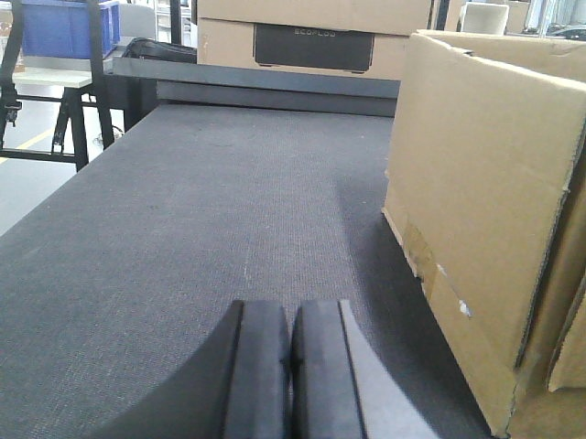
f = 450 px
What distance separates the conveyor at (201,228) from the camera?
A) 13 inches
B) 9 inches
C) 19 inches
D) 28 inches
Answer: C)
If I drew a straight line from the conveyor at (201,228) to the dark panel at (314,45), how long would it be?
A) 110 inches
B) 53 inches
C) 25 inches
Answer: C)
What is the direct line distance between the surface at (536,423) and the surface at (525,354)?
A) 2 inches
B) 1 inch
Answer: A)
